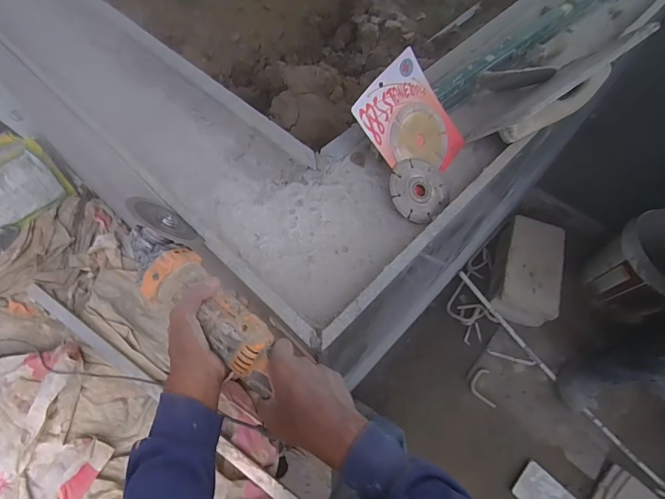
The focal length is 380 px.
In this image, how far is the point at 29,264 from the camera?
1.210m

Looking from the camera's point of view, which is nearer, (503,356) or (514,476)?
(514,476)

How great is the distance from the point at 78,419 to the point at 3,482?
23.2 cm

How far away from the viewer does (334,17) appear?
0.862 meters

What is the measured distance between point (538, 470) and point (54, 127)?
2.030m

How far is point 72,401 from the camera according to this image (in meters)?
1.075

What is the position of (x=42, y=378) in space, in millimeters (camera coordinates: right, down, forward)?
(-861, 381, 1072)

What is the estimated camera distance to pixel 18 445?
0.994 metres

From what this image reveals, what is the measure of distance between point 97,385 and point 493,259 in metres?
1.409

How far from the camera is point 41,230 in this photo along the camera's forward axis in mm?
1318

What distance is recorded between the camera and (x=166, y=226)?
0.483 metres

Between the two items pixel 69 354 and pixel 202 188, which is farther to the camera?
pixel 69 354

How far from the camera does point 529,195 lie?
1.573 metres

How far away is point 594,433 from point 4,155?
227.7 centimetres

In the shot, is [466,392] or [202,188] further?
[466,392]

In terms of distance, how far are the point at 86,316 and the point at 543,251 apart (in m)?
1.522

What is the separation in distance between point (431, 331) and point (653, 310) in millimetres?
637

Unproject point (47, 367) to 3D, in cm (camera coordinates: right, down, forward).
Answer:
(-84.8, 34.9, 107.5)

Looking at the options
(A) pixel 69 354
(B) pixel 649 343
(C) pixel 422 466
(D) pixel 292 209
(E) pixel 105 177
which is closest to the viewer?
(C) pixel 422 466

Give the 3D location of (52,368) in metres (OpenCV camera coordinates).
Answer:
(-0.817, 0.345, 1.055)

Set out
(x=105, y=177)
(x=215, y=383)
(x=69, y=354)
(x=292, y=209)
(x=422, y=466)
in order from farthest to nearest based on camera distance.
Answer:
(x=105, y=177), (x=69, y=354), (x=292, y=209), (x=215, y=383), (x=422, y=466)

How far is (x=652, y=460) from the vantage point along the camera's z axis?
1215 millimetres

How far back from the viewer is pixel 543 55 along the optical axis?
67.4cm
